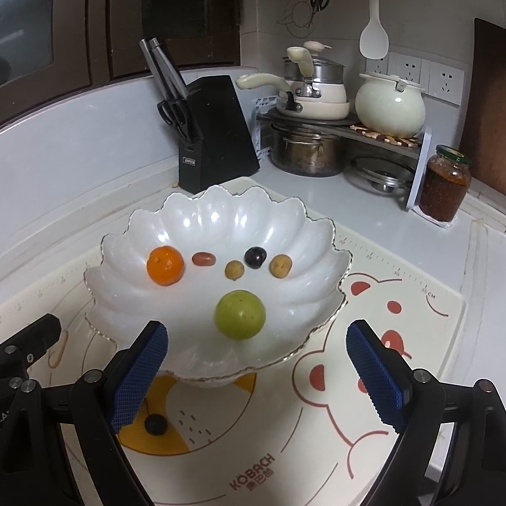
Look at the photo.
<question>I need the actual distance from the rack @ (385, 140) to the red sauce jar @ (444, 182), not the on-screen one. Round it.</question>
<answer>Somewhere around 14 cm.</answer>
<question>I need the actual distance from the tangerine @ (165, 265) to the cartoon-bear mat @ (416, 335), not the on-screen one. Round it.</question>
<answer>Somewhere around 31 cm.</answer>
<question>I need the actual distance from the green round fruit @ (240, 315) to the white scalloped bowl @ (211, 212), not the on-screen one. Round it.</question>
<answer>Somewhere around 18 cm.</answer>
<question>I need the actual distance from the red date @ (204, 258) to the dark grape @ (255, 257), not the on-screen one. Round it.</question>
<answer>Somewhere around 7 cm.</answer>
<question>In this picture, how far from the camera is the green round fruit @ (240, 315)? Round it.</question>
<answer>Approximately 24 cm.</answer>
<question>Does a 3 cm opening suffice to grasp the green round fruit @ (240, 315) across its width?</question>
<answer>No.</answer>
